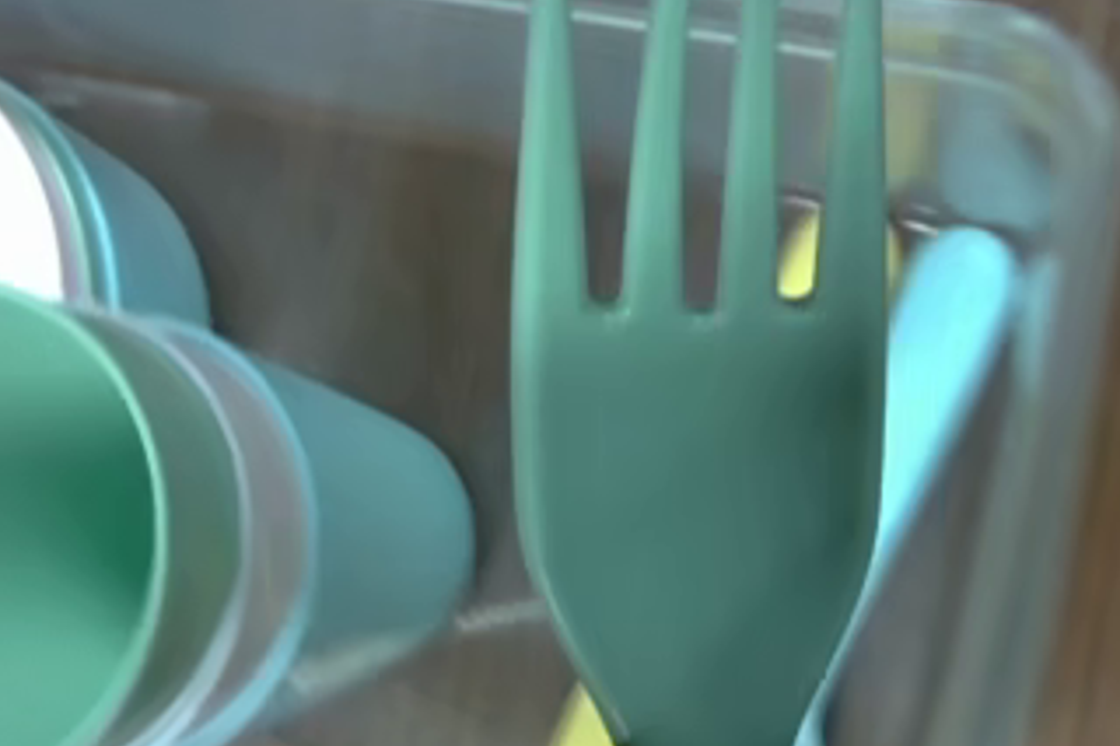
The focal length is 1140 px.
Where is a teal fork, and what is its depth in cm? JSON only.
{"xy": [694, 415], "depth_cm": 8.2}
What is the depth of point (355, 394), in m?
0.28
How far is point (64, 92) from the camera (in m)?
0.30
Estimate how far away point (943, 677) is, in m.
0.24
